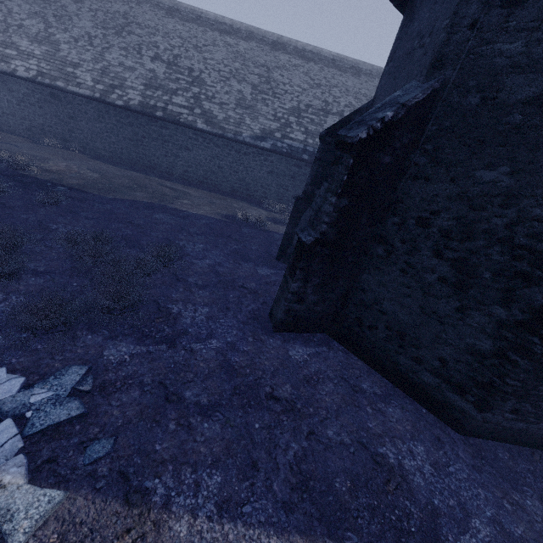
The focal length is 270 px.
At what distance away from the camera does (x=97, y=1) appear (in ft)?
52.5

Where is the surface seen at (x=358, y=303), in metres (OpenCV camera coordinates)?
(1.85, 0.68, 5.76)

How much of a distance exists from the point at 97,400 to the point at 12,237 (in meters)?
4.70

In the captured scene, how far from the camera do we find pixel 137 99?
14164 mm

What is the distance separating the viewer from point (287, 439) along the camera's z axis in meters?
4.01

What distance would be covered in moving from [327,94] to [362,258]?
15.4 meters

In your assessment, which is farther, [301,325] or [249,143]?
[249,143]

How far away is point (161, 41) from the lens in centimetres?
1584

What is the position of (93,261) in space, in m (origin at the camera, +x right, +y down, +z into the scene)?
(-4.01, -0.22, 6.13)

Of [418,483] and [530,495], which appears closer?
[418,483]

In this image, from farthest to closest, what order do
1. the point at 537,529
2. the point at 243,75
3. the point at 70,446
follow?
1. the point at 243,75
2. the point at 537,529
3. the point at 70,446

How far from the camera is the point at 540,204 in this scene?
3689 mm

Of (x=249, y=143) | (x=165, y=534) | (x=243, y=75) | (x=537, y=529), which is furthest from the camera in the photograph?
(x=243, y=75)

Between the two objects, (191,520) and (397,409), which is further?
(397,409)

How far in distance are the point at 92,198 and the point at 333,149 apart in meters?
8.60

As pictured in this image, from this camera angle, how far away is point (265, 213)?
14008 millimetres

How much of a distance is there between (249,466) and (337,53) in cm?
2245

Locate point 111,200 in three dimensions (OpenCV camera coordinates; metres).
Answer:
(-5.99, -2.65, 10.17)

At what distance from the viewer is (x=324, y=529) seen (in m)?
3.19

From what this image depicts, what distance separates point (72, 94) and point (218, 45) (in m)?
8.84

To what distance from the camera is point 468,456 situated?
4566 mm

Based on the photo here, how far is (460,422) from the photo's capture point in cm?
486

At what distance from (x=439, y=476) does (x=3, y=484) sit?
5.53 metres
